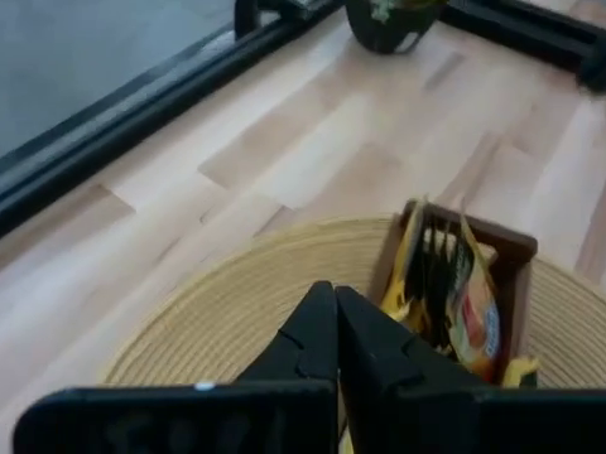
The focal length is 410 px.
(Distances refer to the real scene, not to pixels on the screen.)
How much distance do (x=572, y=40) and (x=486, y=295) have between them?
0.387 metres

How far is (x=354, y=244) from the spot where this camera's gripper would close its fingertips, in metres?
0.170

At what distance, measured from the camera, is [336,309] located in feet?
0.289

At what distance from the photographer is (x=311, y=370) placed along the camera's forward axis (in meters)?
0.063

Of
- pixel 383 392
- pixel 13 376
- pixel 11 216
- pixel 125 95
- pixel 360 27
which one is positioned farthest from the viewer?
pixel 125 95

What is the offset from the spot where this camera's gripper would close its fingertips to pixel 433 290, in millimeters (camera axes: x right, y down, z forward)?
(45, 7, 63)

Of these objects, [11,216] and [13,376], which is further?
[11,216]

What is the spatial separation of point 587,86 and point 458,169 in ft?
0.726

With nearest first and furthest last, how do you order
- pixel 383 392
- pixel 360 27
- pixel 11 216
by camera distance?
pixel 383 392, pixel 11 216, pixel 360 27

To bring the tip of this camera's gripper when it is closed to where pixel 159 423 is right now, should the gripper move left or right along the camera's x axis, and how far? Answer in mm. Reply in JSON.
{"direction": "left", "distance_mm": 22}

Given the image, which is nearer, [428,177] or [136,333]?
[136,333]

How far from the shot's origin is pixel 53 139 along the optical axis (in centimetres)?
151.5

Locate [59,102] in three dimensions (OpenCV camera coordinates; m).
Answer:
(-0.981, -0.502, 1.638)

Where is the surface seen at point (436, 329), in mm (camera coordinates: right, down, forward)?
(54, 41, 164)

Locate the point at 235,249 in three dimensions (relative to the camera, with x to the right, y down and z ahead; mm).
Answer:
(-45, 15, 271)

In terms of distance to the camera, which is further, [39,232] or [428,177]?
[428,177]

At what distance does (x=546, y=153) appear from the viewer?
34.6cm

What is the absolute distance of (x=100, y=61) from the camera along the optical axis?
181.3cm

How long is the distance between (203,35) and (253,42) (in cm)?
180.7

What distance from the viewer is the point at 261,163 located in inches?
12.60

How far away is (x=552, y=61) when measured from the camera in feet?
1.394

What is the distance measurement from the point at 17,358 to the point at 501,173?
1.162 feet

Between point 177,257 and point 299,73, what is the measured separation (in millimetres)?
223

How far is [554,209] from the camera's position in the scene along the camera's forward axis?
0.308m

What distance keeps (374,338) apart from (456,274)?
11.9 centimetres

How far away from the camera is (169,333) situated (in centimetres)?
23.4

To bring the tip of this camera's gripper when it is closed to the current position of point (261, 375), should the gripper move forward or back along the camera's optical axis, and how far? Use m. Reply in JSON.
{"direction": "back", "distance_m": 0.049}
